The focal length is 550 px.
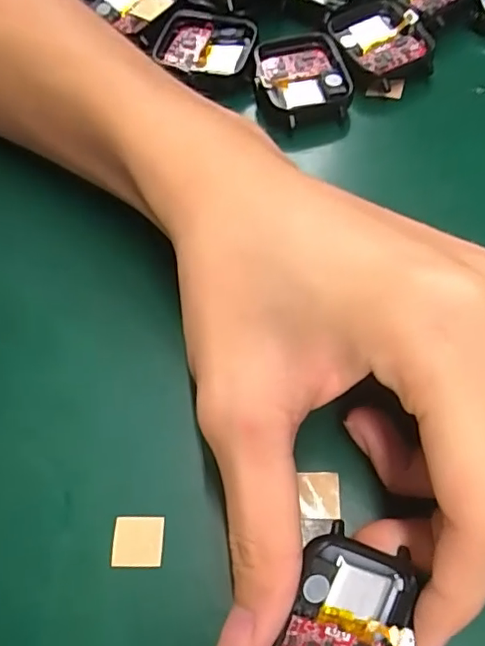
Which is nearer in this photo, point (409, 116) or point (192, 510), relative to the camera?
point (192, 510)

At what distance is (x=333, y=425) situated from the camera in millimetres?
174

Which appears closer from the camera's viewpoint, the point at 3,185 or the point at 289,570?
the point at 289,570

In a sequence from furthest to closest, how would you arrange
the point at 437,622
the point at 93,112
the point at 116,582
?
1. the point at 93,112
2. the point at 116,582
3. the point at 437,622

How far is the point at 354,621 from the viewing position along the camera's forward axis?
140mm

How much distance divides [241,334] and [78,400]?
79mm

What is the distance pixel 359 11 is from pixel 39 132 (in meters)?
0.158

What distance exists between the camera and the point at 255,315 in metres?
0.143

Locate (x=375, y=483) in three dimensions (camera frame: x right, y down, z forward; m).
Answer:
(0.043, 0.052, 0.171)

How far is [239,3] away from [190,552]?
0.796 ft

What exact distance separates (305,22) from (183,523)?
0.230 meters

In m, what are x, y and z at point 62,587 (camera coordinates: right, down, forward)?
(-0.056, 0.082, 0.161)

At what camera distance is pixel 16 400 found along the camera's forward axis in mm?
196

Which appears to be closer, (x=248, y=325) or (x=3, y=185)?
(x=248, y=325)

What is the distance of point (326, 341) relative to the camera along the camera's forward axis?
0.133 metres

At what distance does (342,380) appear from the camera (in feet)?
0.445

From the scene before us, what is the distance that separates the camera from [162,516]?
6.65 inches

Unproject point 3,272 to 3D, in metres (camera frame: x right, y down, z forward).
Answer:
(-0.096, -0.019, 0.227)

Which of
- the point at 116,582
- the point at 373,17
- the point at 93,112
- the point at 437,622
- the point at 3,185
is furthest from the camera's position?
the point at 373,17

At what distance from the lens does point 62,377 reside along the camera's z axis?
198 millimetres

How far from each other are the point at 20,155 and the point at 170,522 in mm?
168

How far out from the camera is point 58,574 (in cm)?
16.3

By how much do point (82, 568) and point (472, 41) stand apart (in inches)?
11.05
